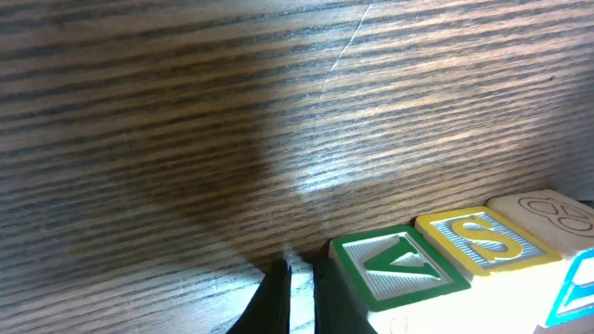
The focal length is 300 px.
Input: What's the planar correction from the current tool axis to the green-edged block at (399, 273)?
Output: Translate 2.9 cm to the right and 1.0 cm up.
